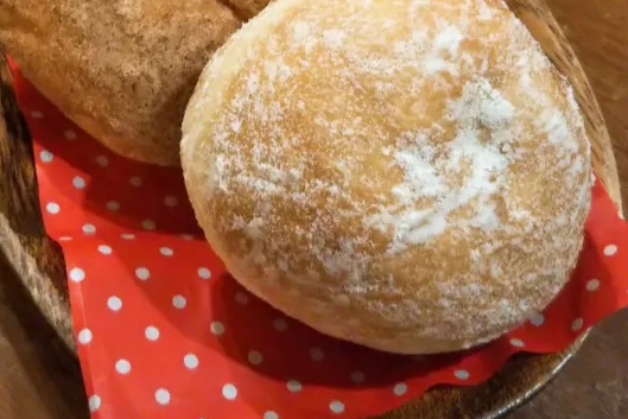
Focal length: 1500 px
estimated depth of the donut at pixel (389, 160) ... 13 inches
